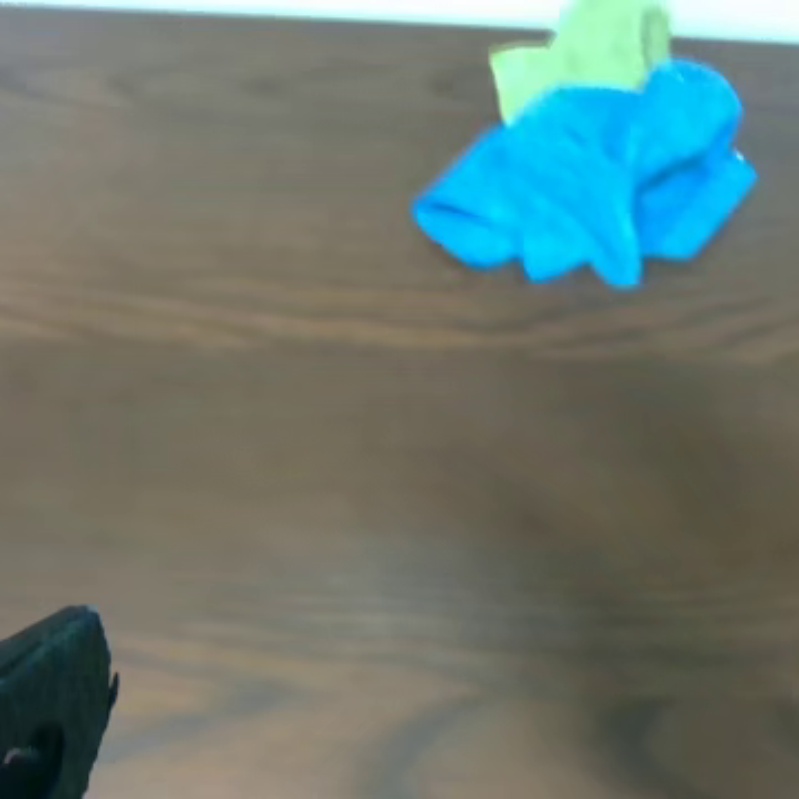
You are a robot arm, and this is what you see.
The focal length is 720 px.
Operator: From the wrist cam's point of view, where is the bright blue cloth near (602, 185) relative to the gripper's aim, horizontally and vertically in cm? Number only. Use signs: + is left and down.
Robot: -8.6, -1.0
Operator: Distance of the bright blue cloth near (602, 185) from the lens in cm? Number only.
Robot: 41.0
